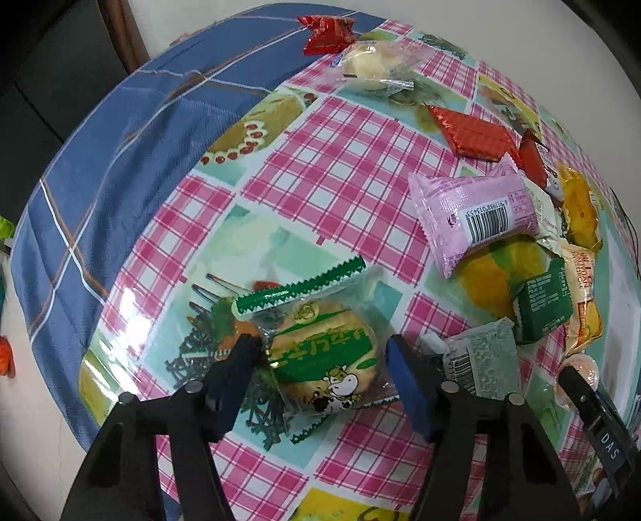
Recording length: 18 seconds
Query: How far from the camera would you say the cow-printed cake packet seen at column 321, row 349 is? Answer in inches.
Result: Approximately 4.0 in
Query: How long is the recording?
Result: 18 seconds
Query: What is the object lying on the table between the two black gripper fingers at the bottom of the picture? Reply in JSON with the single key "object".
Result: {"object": "packaged snack in a clear and green wrapper"}
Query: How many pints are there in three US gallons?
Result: There are 24 pints in three US gallons.
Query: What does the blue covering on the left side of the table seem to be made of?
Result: Denim-like fabric
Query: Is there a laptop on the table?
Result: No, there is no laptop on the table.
